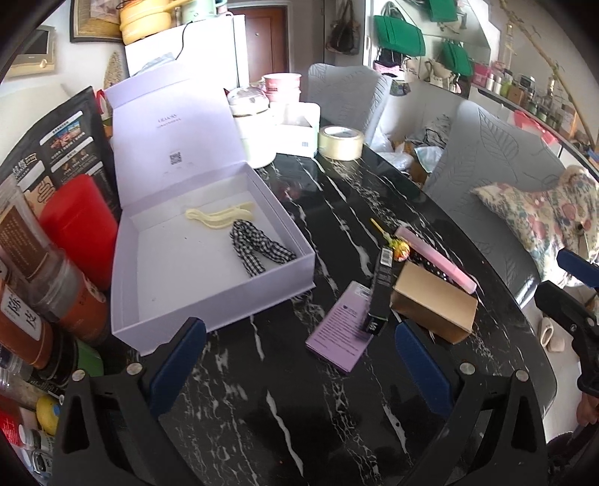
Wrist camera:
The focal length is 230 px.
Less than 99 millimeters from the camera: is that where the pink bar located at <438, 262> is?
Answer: no
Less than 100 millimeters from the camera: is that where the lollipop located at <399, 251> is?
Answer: no
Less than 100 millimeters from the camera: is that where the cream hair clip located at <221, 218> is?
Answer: no
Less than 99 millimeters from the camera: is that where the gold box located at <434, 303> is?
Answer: no
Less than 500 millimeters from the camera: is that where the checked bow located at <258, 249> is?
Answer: yes
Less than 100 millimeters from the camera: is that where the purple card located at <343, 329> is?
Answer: no
